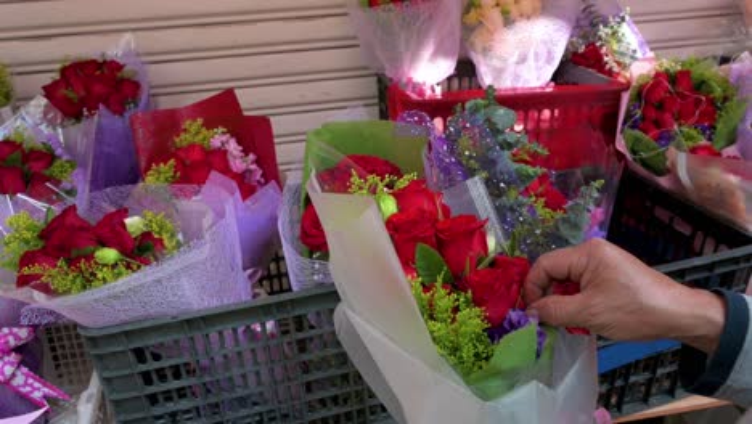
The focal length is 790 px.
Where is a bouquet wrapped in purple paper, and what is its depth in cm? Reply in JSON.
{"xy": [97, 111], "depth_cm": 130.7}
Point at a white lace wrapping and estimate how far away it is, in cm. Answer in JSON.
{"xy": [166, 277], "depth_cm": 90.1}
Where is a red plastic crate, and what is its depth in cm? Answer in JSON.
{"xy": [537, 114], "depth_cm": 137.8}
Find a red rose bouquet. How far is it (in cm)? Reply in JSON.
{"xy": [217, 164], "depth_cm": 112.8}
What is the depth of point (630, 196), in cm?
135.4
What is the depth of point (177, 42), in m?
1.60
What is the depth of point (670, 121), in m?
1.32
